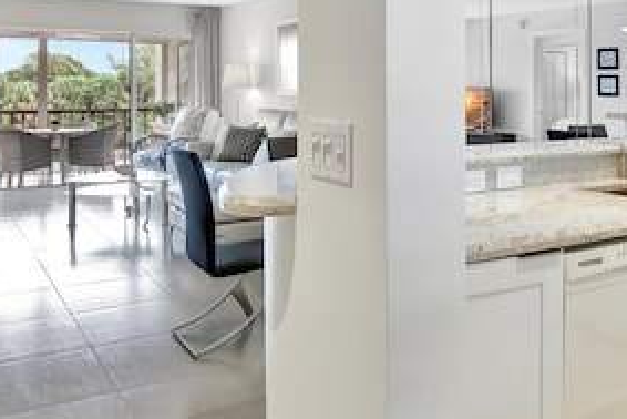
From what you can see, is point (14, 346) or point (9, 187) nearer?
point (14, 346)

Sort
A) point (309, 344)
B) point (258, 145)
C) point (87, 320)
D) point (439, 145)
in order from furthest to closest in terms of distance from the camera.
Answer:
point (258, 145) > point (87, 320) > point (309, 344) > point (439, 145)

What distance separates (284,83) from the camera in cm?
818

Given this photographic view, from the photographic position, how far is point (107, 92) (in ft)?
30.6

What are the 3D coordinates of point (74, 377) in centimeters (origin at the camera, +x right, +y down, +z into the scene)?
(-103, 71, 323)

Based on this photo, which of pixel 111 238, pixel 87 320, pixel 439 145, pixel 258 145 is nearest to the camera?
pixel 439 145

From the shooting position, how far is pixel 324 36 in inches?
59.9

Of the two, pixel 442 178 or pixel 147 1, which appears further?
pixel 147 1

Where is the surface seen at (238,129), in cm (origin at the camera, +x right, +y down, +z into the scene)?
(-76, -84, 720)

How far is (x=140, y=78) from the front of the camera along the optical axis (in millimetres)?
9504

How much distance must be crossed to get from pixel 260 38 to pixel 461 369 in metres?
7.59

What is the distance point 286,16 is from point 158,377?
18.5 ft

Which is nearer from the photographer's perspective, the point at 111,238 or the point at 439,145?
the point at 439,145

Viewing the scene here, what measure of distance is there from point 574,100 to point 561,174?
863 millimetres

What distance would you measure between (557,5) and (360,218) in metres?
2.57

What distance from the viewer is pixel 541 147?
273 cm

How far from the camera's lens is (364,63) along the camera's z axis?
138cm

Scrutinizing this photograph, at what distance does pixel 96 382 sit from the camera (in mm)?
3174

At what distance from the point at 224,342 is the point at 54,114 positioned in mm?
6519

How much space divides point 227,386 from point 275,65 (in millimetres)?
5795

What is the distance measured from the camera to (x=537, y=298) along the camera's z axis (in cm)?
179

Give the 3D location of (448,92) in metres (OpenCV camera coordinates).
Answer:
(0.28, -0.24, 1.41)

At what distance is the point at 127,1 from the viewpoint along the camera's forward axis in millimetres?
8998
